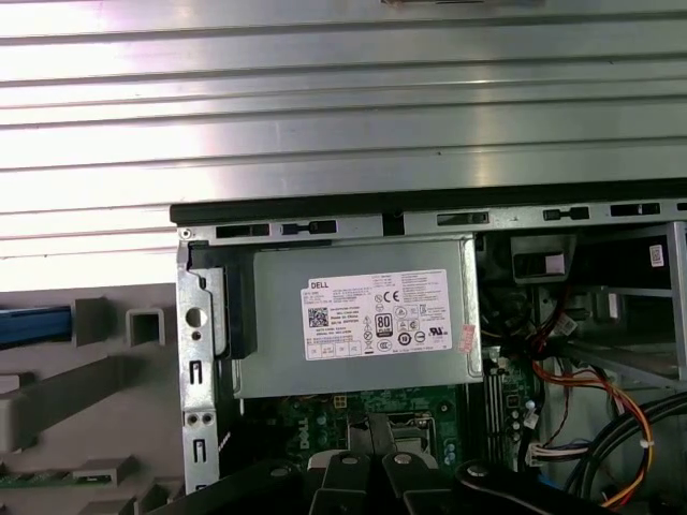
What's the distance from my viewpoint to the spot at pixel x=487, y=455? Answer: The camera is separated from the spot at pixel x=487, y=455 by 0.357 m.
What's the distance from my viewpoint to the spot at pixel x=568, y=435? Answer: The camera is separated from the spot at pixel x=568, y=435 by 0.353 m.
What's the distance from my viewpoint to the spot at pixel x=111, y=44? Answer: The camera is separated from the spot at pixel x=111, y=44 by 0.383 m.
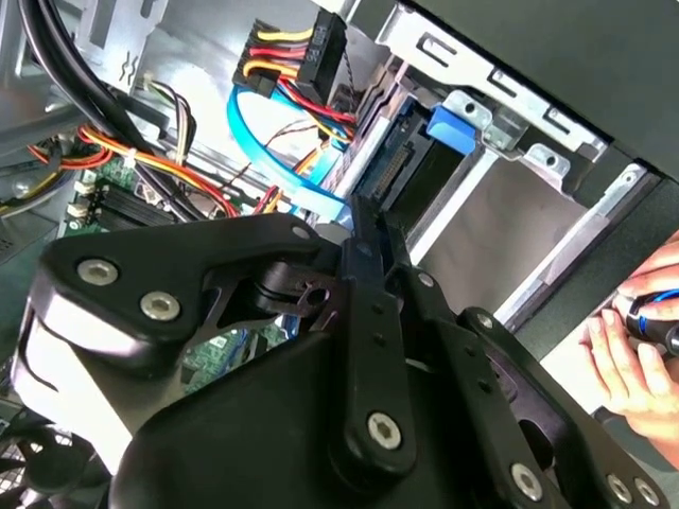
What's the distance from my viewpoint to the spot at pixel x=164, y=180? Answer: The camera is separated from the spot at pixel x=164, y=180 by 0.234 m.
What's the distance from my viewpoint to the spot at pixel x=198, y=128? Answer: The camera is separated from the spot at pixel x=198, y=128 by 0.300 m.
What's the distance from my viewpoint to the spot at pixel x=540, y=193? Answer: The camera is separated from the spot at pixel x=540, y=193 by 0.209 m.
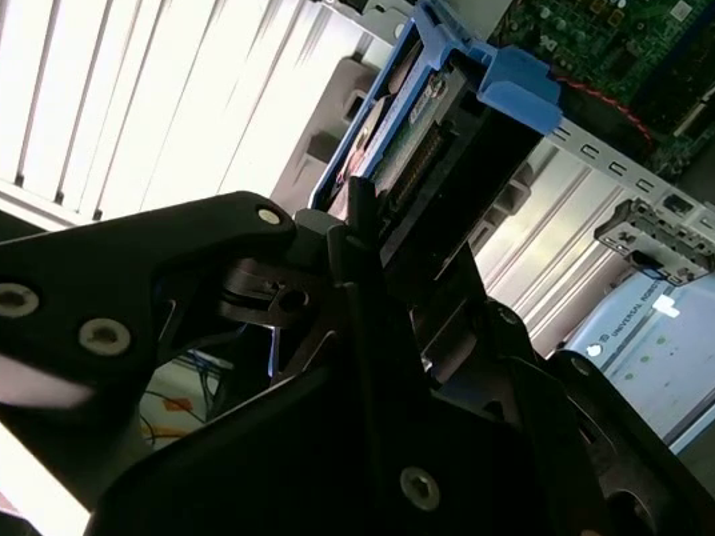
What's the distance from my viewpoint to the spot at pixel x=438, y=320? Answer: The camera is separated from the spot at pixel x=438, y=320 by 0.134 m.
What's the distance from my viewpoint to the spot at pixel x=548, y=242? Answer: The camera is separated from the spot at pixel x=548, y=242 by 0.538 m.
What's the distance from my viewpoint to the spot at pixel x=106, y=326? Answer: The camera is separated from the spot at pixel x=106, y=326 by 0.072 m.
